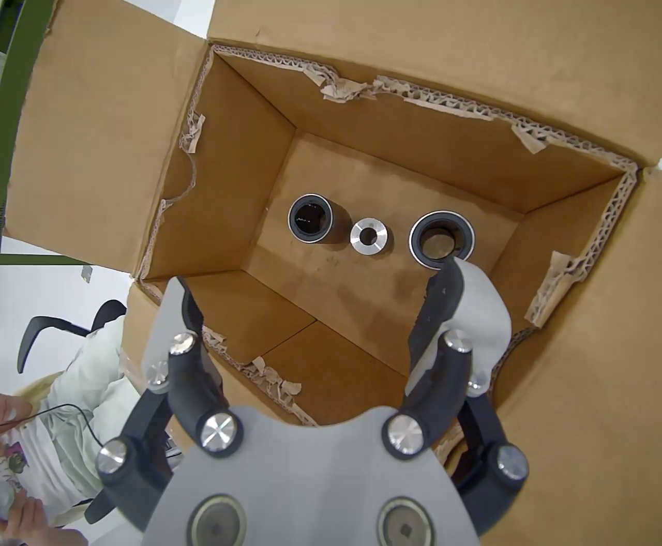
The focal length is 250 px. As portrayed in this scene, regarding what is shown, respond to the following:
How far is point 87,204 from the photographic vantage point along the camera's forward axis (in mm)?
206

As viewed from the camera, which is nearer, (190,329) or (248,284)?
(190,329)

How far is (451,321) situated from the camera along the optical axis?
0.08m

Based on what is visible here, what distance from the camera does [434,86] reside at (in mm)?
130

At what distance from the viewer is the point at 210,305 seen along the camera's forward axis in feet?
0.83

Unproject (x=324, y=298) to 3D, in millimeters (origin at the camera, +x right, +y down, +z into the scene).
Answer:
(0, 45, 326)

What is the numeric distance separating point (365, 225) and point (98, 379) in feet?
2.18

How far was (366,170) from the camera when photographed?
0.29 meters

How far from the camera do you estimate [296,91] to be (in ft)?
0.67

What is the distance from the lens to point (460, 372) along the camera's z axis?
6.7 cm

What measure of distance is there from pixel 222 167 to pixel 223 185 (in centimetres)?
2.0

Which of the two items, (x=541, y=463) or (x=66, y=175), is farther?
(x=66, y=175)

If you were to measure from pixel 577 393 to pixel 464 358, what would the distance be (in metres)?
0.10

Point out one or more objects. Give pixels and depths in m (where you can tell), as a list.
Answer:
- small silver ring (367, 236)
- open brown cardboard box (387, 151): 0.255 m

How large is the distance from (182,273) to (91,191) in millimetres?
113

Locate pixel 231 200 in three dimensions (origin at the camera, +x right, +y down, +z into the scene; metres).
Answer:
(-0.110, -0.076, 0.291)

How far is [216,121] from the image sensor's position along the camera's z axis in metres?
0.23

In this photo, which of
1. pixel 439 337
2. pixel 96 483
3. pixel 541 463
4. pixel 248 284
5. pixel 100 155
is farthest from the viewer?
pixel 96 483
